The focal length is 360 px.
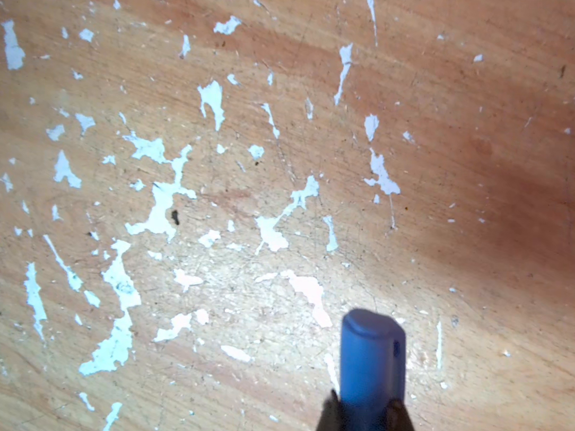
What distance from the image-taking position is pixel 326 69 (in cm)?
14.9

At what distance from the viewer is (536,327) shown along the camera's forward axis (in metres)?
0.134

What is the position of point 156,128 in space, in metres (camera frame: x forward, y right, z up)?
(0.176, -0.055, 0.037)

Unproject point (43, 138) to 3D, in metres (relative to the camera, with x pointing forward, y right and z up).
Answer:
(0.194, -0.109, 0.034)

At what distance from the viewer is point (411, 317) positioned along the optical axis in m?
0.151

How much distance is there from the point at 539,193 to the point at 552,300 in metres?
0.044

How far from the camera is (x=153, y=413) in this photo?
19.8cm

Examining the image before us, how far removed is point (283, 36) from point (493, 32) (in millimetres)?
85

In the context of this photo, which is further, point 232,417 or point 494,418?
point 232,417

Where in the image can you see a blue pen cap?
[371,364]

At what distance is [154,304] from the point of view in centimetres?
18.9

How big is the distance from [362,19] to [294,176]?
6.7 cm

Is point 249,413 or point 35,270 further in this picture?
point 35,270

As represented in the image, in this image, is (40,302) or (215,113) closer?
(215,113)

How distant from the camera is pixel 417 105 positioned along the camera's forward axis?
0.139 meters

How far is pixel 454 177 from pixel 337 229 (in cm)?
5.4

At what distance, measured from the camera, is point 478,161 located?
0.438 feet

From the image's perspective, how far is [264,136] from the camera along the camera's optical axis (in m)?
0.161
